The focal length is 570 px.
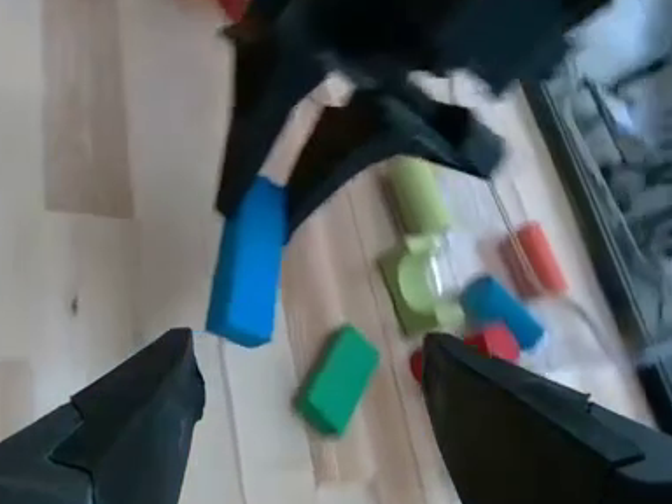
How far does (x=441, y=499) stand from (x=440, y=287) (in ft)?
0.484

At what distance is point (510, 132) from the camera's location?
0.621 meters

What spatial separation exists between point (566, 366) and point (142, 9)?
43.0cm

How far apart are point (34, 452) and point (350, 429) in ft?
0.925

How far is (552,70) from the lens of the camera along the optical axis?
20.8 centimetres

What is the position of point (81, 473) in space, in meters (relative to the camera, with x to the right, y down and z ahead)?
(-0.026, 0.022, 0.054)

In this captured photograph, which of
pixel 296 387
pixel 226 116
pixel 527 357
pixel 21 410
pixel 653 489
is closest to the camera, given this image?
pixel 653 489

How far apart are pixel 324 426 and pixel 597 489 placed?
249 mm

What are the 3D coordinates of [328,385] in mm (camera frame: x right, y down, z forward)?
(-5, 72, 309)

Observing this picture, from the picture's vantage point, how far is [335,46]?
0.731ft

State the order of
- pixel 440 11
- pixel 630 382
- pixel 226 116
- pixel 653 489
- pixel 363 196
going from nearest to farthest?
pixel 653 489
pixel 440 11
pixel 226 116
pixel 363 196
pixel 630 382

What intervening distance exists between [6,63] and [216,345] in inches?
7.15

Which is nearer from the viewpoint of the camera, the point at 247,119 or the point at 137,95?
the point at 247,119

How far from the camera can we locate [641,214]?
332.6cm

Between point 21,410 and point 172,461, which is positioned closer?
point 172,461

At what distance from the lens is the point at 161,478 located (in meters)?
0.079

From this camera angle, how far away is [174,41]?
0.359 metres

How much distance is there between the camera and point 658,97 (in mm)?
3371

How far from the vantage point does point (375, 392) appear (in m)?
0.349

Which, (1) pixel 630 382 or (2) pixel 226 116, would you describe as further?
(1) pixel 630 382

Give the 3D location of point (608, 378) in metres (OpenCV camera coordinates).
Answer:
(0.240, 0.113, 0.537)

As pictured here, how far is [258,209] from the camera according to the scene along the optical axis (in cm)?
24.0

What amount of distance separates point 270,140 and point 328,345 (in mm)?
144
